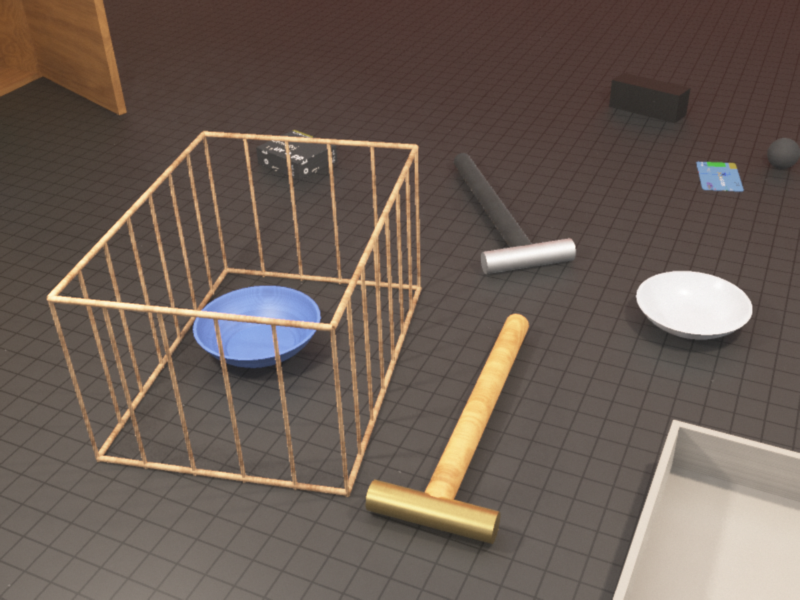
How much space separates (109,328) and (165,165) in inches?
26.13

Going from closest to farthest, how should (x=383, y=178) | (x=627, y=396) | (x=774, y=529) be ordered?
(x=774, y=529) < (x=627, y=396) < (x=383, y=178)

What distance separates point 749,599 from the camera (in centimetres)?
68.7

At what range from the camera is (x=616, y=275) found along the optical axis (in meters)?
1.067

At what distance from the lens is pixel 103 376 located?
93.9 cm

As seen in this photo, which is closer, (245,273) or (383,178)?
(245,273)

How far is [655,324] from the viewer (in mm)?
956

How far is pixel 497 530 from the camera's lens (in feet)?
2.455

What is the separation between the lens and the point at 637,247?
3.664 feet

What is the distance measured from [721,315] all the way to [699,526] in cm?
31.1

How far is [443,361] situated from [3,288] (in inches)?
21.49

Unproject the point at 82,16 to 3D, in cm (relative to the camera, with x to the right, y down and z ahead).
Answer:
(-51.1, -45.6, 145.4)

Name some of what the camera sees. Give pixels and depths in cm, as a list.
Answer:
- bowl (694, 304): 100.6 cm
- card (719, 176): 126.4 cm

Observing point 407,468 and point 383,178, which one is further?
point 383,178

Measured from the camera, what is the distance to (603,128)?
141.1 cm

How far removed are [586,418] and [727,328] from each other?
0.695ft

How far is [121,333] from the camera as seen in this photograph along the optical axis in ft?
3.285

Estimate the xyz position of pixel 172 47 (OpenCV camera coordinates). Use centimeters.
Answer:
(-45.2, -50.1, 179.3)
